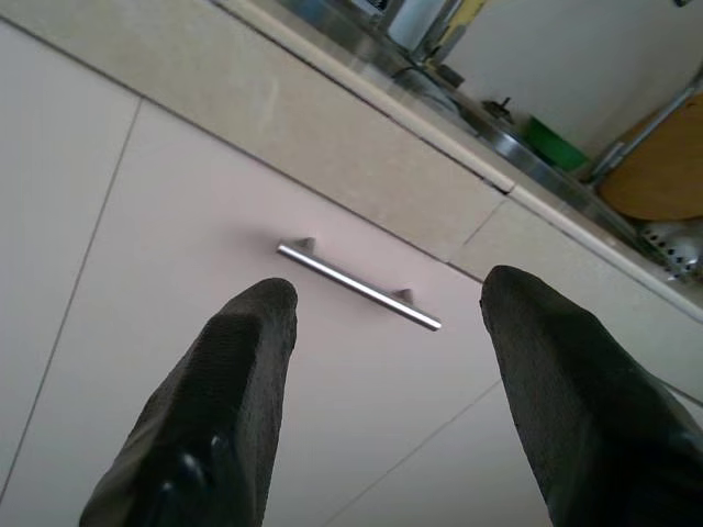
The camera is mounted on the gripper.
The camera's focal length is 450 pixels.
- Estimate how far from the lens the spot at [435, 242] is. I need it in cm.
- 31.2cm.
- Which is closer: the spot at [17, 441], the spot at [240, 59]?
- The spot at [240, 59] is the nearer one.
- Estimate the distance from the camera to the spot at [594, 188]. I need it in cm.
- Approximately 88.0cm.
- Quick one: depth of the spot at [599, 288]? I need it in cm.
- Maybe 33.6cm.
